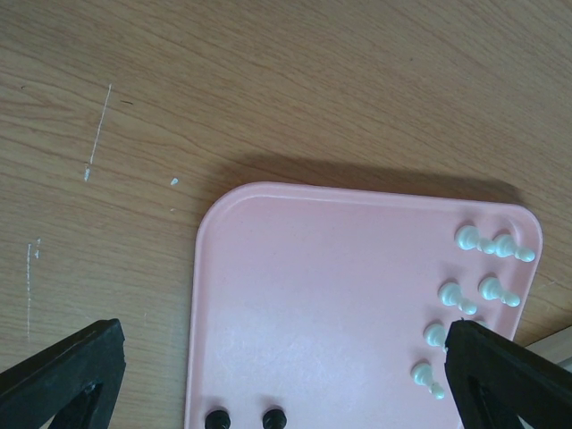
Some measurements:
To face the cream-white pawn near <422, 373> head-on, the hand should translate 9.6 cm right and 13.0 cm down.
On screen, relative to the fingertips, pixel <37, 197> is higher.
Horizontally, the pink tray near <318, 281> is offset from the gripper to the right.
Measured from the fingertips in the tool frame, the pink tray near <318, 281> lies 2.0 cm right, 5.1 cm down and 10.1 cm forward.
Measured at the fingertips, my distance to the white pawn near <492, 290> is 19.7 cm.
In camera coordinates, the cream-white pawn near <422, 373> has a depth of 24.2 cm.
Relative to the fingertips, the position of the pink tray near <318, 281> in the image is higher.
